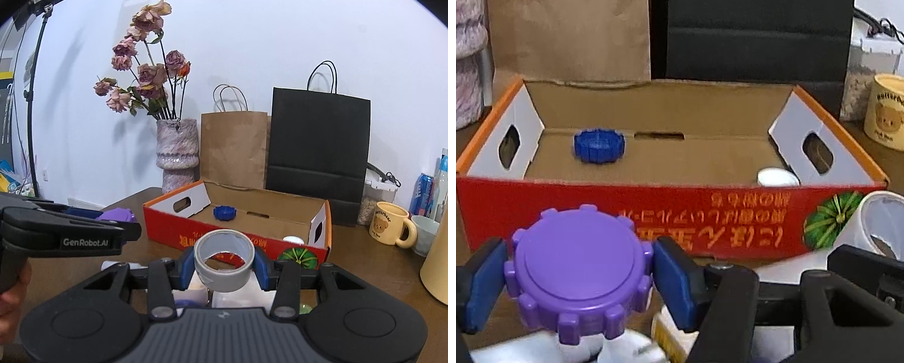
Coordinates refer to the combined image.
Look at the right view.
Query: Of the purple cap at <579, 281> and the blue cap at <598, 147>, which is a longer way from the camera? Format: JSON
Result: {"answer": "blue cap"}
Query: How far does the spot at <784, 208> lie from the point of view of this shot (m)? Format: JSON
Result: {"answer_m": 0.323}
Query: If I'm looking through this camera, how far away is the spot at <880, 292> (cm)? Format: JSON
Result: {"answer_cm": 14.3}
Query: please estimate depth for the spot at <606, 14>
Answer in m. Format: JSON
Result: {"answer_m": 0.510}
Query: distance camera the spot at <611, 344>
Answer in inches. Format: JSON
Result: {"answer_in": 9.3}
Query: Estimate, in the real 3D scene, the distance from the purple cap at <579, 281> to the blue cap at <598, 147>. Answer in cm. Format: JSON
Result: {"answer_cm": 32.6}
